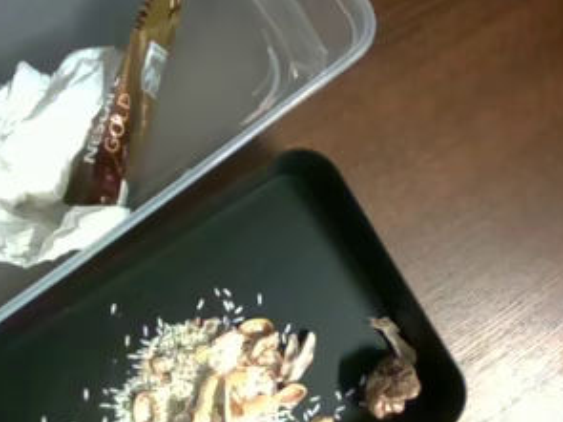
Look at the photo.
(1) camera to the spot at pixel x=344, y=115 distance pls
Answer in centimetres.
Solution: About 40.6 centimetres.
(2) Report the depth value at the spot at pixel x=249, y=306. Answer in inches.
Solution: Approximately 15.1 inches.
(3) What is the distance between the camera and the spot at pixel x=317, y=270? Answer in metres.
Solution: I'd say 0.392 metres.
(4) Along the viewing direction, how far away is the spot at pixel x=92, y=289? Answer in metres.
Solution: It's about 0.369 metres away.
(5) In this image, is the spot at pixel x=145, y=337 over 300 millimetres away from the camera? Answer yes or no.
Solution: Yes
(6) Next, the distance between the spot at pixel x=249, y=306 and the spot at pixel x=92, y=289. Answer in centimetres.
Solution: It's about 9.6 centimetres.
